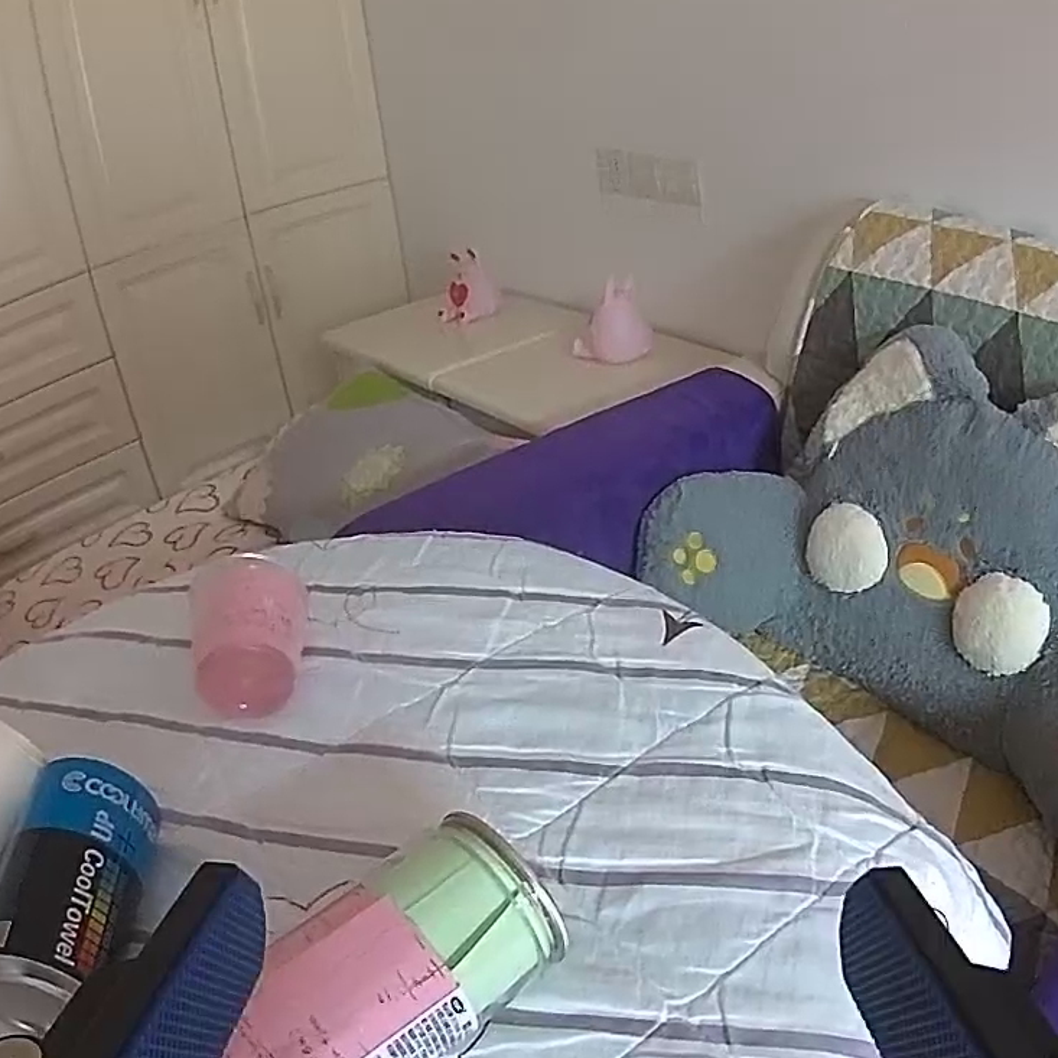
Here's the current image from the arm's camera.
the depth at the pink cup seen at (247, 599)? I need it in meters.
approx. 0.438 m
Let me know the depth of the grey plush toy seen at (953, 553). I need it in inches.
approx. 29.6 in
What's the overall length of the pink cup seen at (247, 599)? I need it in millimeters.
approx. 84 mm
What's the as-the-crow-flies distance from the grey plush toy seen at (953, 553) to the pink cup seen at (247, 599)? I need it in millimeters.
approx. 613 mm
